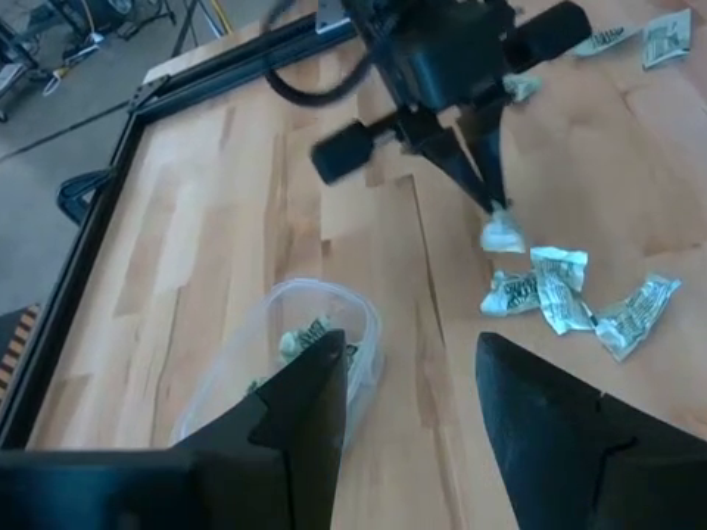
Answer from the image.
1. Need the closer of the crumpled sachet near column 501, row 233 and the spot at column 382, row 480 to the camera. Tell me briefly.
Should be the spot at column 382, row 480.
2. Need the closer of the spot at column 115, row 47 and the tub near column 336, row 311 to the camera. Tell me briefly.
Should be the tub near column 336, row 311.
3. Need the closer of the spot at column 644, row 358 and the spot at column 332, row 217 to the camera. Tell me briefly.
Should be the spot at column 644, row 358.
